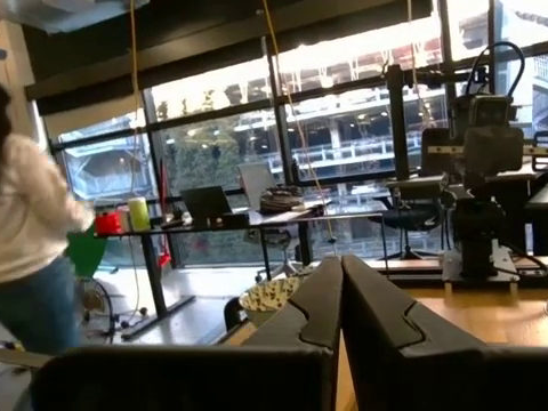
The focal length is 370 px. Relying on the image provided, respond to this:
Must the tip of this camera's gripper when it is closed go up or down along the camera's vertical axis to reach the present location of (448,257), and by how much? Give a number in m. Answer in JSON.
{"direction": "down", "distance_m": 0.085}

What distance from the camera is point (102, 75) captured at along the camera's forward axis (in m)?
3.443

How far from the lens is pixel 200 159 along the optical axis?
11.485 ft

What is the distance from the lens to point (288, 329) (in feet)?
0.205

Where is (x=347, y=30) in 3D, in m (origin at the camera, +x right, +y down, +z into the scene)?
(0.552, -1.305, 2.708)

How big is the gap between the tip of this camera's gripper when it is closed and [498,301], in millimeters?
576

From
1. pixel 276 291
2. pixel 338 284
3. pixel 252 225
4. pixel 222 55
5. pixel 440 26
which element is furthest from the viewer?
pixel 222 55

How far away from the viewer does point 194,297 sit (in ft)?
9.939

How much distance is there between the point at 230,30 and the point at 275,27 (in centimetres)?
38.4

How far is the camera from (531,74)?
7.797 feet

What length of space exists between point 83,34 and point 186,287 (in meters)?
2.430

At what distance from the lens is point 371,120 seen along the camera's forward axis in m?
2.894

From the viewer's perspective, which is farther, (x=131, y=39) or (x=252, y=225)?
(x=131, y=39)

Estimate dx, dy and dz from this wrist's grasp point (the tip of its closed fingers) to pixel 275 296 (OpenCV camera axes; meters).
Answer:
(-0.016, 0.120, 0.462)

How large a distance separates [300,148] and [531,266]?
260.9 centimetres

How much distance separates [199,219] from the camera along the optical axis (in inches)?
92.37

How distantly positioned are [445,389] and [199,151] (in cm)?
356.0

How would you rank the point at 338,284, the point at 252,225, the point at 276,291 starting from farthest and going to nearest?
the point at 252,225 > the point at 276,291 > the point at 338,284

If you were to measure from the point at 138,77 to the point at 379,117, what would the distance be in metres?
2.181

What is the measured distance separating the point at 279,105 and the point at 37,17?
2097 mm

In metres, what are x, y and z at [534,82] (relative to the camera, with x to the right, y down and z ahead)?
(1.800, -0.849, 2.379)

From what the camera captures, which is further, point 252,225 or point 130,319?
point 130,319

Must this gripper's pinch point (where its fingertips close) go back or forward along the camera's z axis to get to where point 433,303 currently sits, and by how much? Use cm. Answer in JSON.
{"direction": "forward", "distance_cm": 48.3}

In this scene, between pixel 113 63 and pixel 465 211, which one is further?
pixel 113 63

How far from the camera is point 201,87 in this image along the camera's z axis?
3.347 metres

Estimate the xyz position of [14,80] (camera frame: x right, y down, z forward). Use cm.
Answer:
(-239.0, -115.6, 362.2)

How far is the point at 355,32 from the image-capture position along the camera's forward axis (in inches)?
106.01
